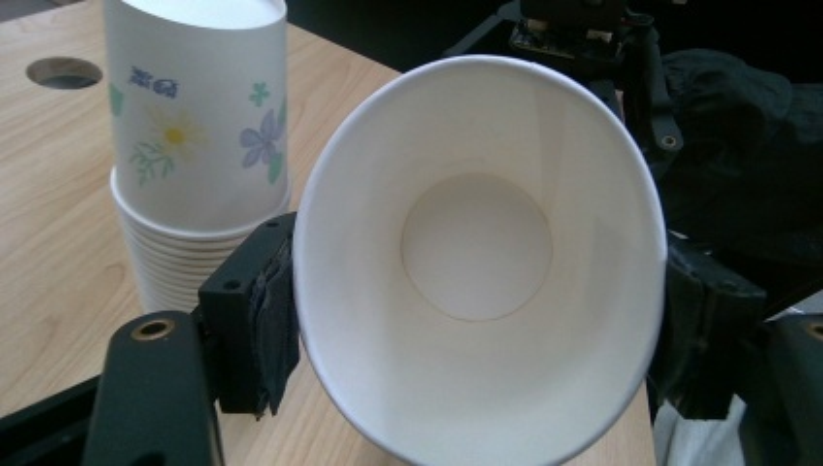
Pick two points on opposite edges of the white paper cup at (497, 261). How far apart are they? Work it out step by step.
Physical span: about 7.0 cm
Opposite edges: (296, 261), (664, 261)
Apparent span = 664 - 296 = 368 px
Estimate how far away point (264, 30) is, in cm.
13.2
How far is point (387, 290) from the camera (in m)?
0.116
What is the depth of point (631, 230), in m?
0.084
